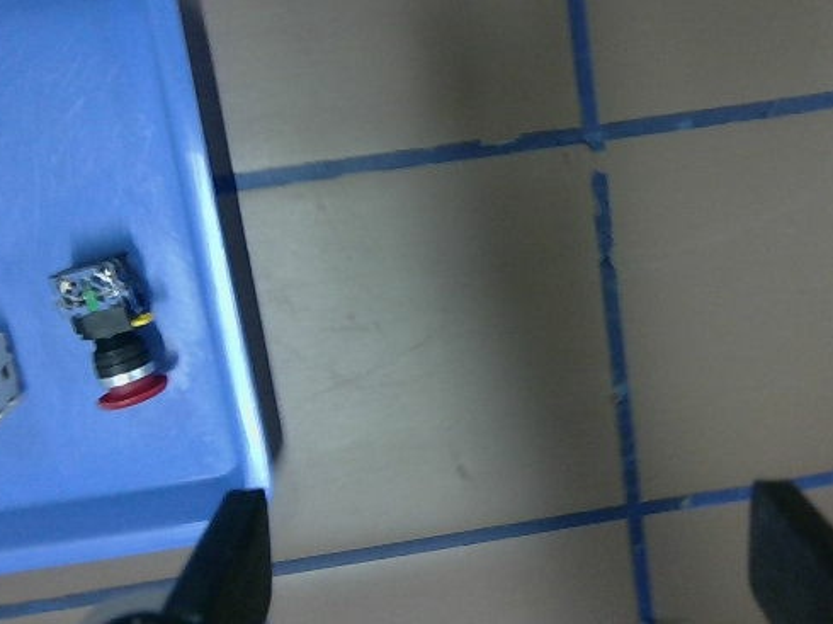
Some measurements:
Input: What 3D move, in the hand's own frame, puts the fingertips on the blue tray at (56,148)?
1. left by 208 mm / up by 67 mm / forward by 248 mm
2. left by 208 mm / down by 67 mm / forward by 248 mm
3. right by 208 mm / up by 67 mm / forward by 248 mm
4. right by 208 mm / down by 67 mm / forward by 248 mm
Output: 1
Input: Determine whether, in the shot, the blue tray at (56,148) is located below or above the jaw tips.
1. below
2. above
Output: 2
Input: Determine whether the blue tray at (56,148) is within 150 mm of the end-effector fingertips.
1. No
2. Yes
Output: 1
